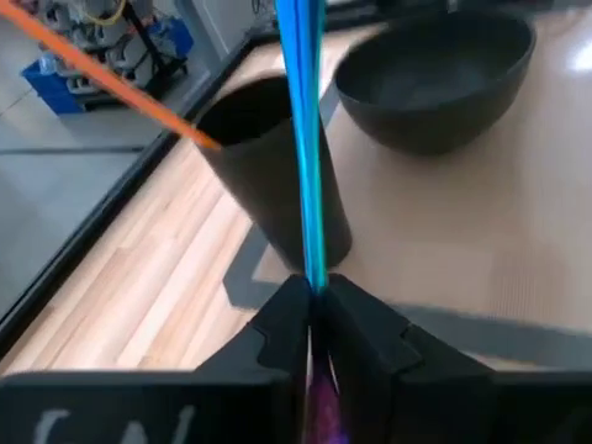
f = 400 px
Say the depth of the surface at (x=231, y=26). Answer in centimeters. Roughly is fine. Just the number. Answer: 343
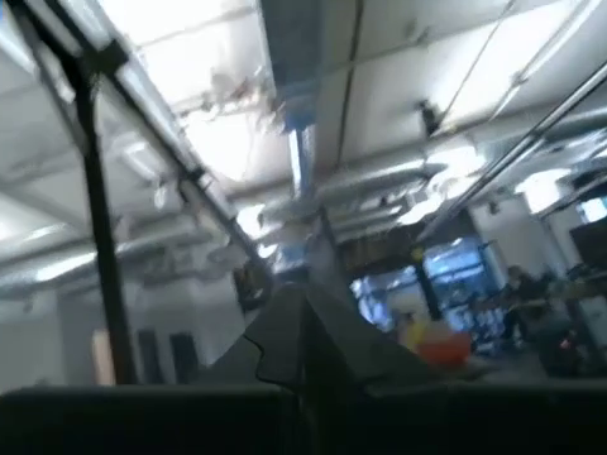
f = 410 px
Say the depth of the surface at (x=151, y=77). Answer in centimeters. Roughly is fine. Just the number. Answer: 234
